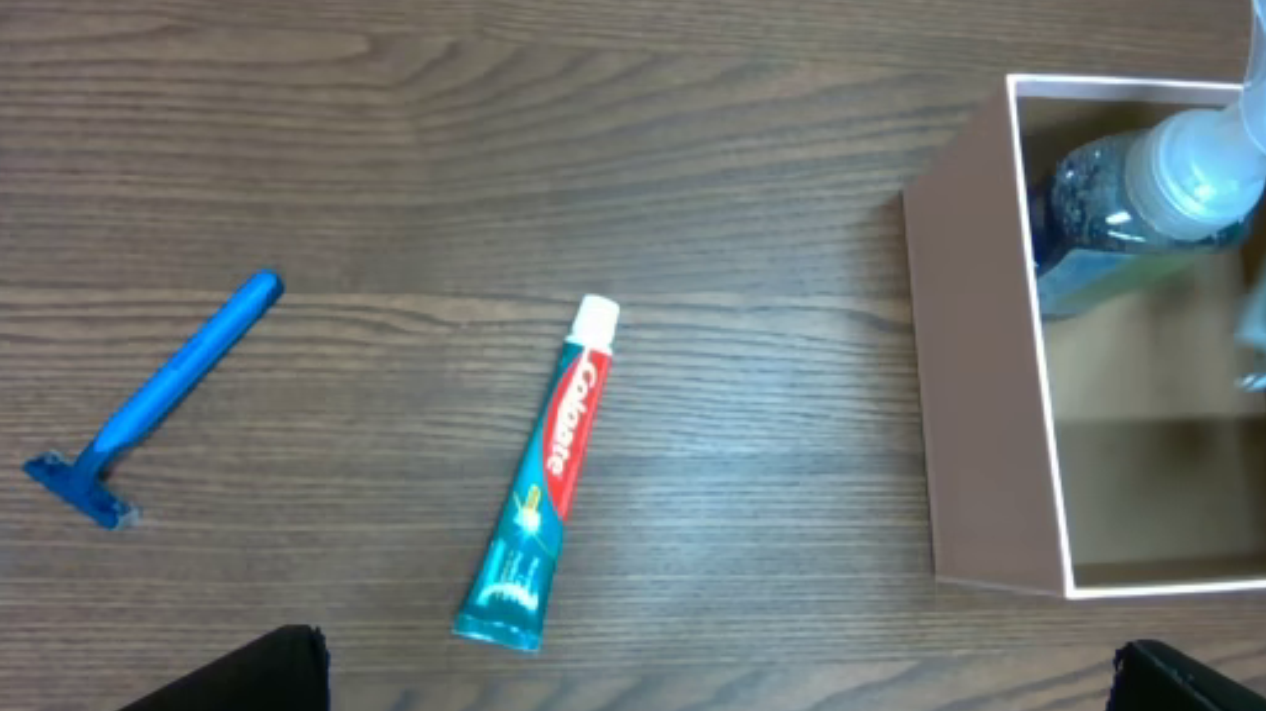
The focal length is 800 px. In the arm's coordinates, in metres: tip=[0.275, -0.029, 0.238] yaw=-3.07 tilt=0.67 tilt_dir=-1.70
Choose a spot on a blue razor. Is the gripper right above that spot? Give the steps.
Blue razor: pixel (70, 482)
Going straight down, the gripper lands at: (622, 581)
Gap right in the image ≈ -0.208 m
Gap up in the image ≈ 0.034 m
Image right, in the arm's axes = (cos(yaw), sin(yaw)) = (cos(-3.07), sin(-3.07)) = (-0.997, -0.072)
Image up, in the arm's axes = (-sin(yaw), cos(yaw)) = (0.072, -0.997)
Move = gap right × image right + gap up × image up = -0.208 × (-0.997, -0.072) + 0.034 × (0.072, -0.997) = (0.210, -0.019) m
Goal = tip + move = (0.275, -0.029) + (0.210, -0.019) = (0.485, -0.048) m
Length of the move = √(0.210² + (-0.019)²) = 0.211 m
Lined up (within 0.02 m)? 0.211 ≥ 0.02, so no
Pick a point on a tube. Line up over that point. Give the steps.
Tube: pixel (509, 593)
Going straight down, the gripper lands at: (622, 581)
Gap right in the image ≈ -0.044 m
Gap up in the image ≈ -0.005 m
Image right, in the arm's axes = (cos(yaw), sin(yaw)) = (cos(-3.07), sin(-3.07)) = (-0.997, -0.072)
Image up, in the arm's axes = (-sin(yaw), cos(yaw)) = (0.072, -0.997)
Move = gap right × image right + gap up × image up = -0.044 × (-0.997, -0.072) + (-0.005) × (0.072, -0.997) = (0.044, 0.008) m
Goal = tip + move = (0.275, -0.029) + (0.044, 0.008) = (0.319, -0.021) m
Length of the move = √(0.044² + 0.008²) = 0.045 m
Already lined up (within 0.02 m)? 0.045 ≥ 0.02, so no
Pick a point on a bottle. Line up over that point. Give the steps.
Bottle: pixel (1146, 198)
Going straight down, the gripper lands at: (622, 581)
Gap right in the image ≈ 0.168 m
Gap up in the image ≈ 0.133 m
Image right, in the arm's axes = (cos(yaw), sin(yaw)) = (cos(-3.07), sin(-3.07)) = (-0.997, -0.072)
Image up, in the arm's axes = (-sin(yaw), cos(yaw)) = (0.072, -0.997)
Move = gap right × image right + gap up × image up = 0.168 × (-0.997, -0.072) + 0.133 × (0.072, -0.997) = (-0.158, -0.145) m
Goal = tip + move = (0.275, -0.029) + (-0.158, -0.145) = (0.117, -0.174) m
Length of the move = √((-0.158)² + (-0.145)²) = 0.214 m
Already lined up (within 0.02 m)? 0.214 ≥ 0.02, so no
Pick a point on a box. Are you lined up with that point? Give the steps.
Box: pixel (1133, 480)
Going straight down, the gripper lands at: (622, 581)
Gap right in the image ≈ 0.239 m
Gap up in the image ≈ 0.048 m
Image right, in the arm's axes = (cos(yaw), sin(yaw)) = (cos(-3.07), sin(-3.07)) = (-0.997, -0.072)
Image up, in the arm's axes = (-sin(yaw), cos(yaw)) = (0.072, -0.997)
Move = gap right × image right + gap up × image up = 0.239 × (-0.997, -0.072) + 0.048 × (0.072, -0.997) = (-0.235, -0.065) m
Goal = tip + move = (0.275, -0.029) + (-0.235, -0.065) = (0.040, -0.094) m
Length of the move = √((-0.235)² + (-0.065)²) = 0.244 m
Lined up (within 0.02 m)? 0.244 ≥ 0.02, so no
